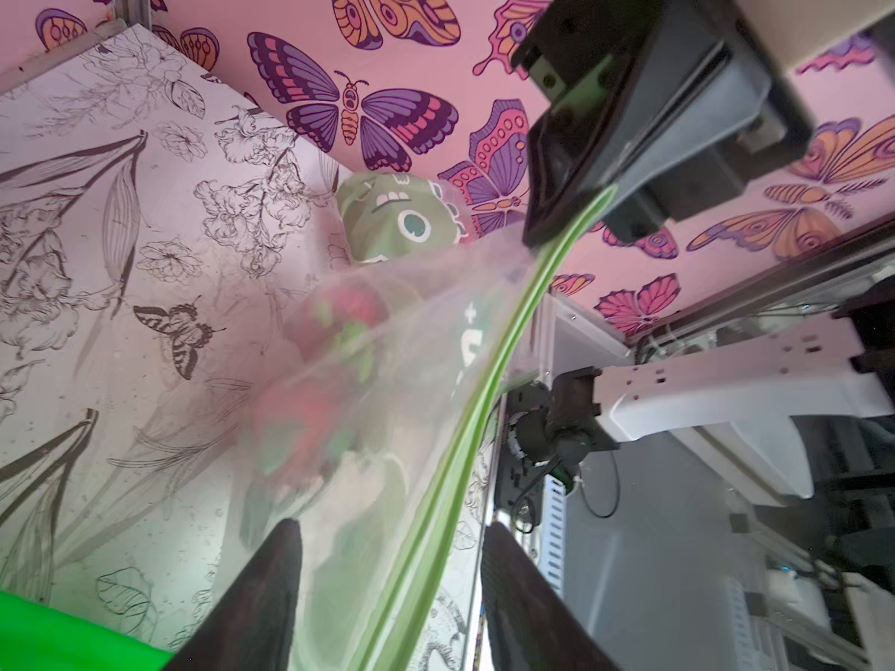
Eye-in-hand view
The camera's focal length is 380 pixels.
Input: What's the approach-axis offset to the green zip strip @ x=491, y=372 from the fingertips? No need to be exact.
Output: about 0.03 metres
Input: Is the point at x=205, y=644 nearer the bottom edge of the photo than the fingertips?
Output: yes
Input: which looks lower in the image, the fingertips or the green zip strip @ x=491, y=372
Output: the fingertips
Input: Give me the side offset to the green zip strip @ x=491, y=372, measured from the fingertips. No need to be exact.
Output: right by 0.03 metres
